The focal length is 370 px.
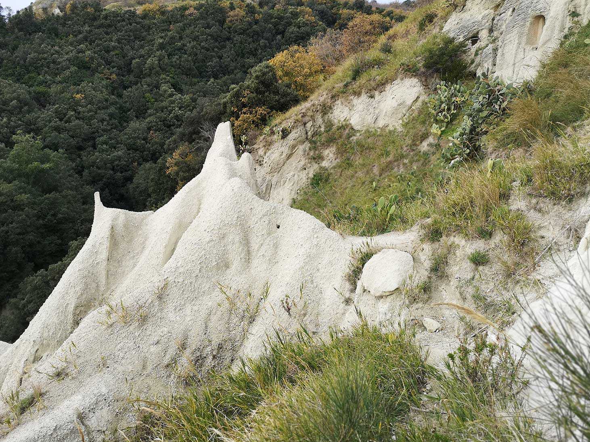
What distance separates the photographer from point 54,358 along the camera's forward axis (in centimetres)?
516

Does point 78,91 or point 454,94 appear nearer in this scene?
point 454,94

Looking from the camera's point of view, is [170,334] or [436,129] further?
[436,129]

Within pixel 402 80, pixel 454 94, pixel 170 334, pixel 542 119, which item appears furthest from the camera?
pixel 402 80

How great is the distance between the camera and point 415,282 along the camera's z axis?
4822 millimetres

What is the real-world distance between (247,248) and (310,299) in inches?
61.8

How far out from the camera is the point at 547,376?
2334 mm

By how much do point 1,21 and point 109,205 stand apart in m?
28.6

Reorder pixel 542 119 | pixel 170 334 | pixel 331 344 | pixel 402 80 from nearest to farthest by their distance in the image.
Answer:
1. pixel 331 344
2. pixel 170 334
3. pixel 542 119
4. pixel 402 80

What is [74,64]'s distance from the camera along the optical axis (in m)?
40.2

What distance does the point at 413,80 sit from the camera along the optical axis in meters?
14.6

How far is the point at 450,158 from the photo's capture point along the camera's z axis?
361 inches

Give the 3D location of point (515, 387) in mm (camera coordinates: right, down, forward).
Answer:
(1706, 1293, 2835)

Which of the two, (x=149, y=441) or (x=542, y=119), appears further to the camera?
(x=542, y=119)

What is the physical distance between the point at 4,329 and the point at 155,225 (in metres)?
21.6

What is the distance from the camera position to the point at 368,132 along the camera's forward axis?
50.8 ft

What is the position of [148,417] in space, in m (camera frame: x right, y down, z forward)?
(-1.75, 2.35, 4.39)

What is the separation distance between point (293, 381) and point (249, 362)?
59 cm

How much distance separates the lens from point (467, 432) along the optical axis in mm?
2525

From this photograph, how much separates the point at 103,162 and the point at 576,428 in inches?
1537

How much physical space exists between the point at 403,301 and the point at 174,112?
37.7 metres

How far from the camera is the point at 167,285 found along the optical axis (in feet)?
18.7

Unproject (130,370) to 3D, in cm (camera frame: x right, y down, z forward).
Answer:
(-221, 202, 494)
